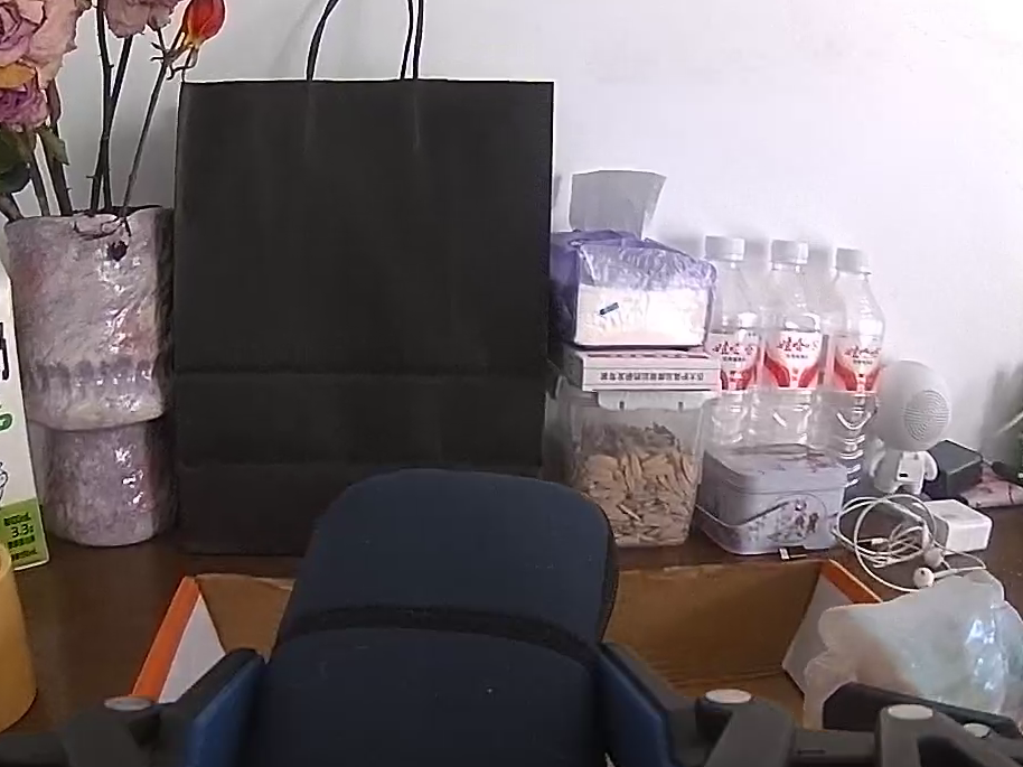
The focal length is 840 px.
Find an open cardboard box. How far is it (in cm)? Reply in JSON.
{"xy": [705, 623], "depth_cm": 41.3}
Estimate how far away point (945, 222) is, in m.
0.667
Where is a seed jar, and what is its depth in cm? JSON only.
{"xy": [632, 466], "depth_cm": 58.4}
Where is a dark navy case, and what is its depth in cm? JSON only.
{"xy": [448, 673], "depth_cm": 13.2}
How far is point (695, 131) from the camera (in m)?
0.632
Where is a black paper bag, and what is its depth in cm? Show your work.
Position in the image: (364, 315)
Opposite edges: (174, 249), (546, 258)
Span in the image = √((546 − 174)² + (258 − 249)²) = 372 px
Actual span ≈ 24.9 cm
Distance = focal length × actual span ÷ span in the image = 840 × 24.9 ÷ 372 = 56.2 cm
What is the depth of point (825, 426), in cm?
66.8
